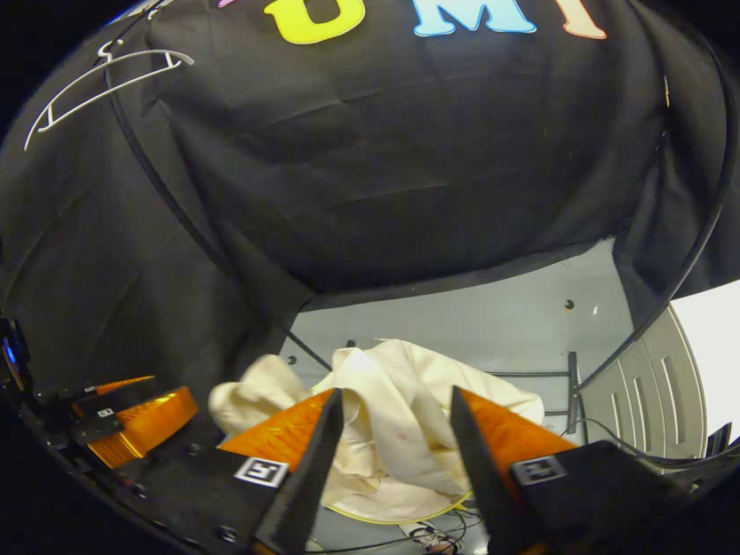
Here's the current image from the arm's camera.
What's the depth to point (349, 295)?
a: 133.5 centimetres
b: 210.4 centimetres
a
whether point (181, 288) is farther from the viewer than point (561, 384)
a: Yes
b: No
a
What's the depth to point (569, 322)?
a: 91.2 centimetres
b: 51.1 centimetres
a
does point (496, 310) sit further than 60 centimetres away from the lens
a: Yes
b: No
a
